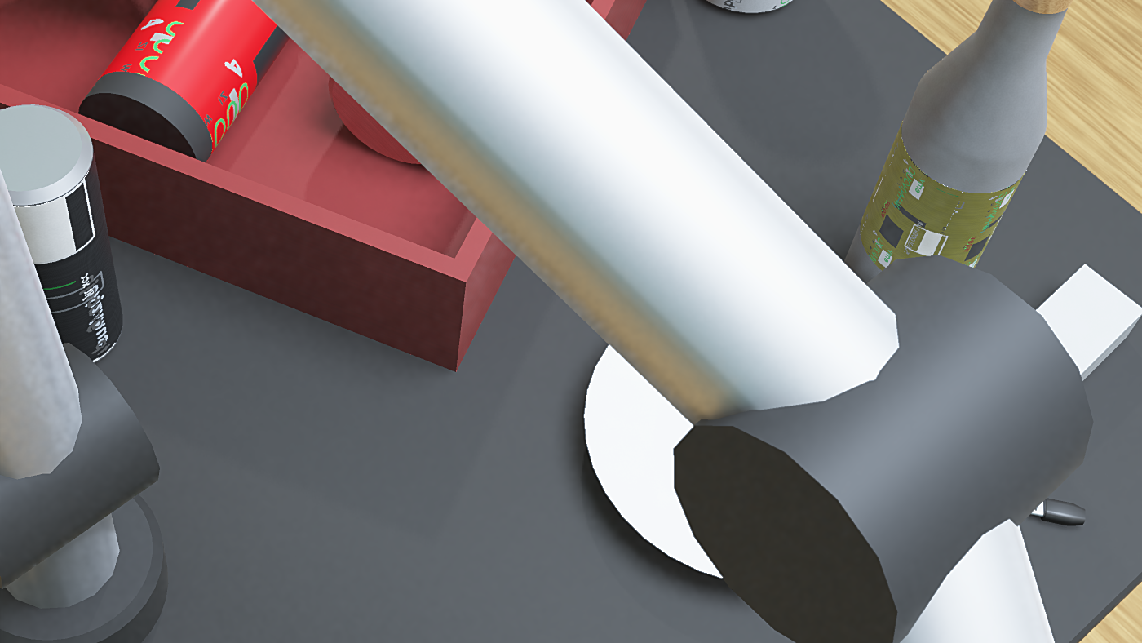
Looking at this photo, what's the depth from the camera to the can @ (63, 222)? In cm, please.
Depth: 71.5 centimetres.
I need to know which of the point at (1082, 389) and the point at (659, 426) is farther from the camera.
The point at (659, 426) is further away.
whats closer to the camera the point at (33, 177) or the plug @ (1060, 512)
The point at (33, 177) is closest.
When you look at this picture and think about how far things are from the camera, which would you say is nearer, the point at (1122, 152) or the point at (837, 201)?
That would be the point at (837, 201).
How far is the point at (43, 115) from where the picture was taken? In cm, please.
It's 71.8 centimetres away.
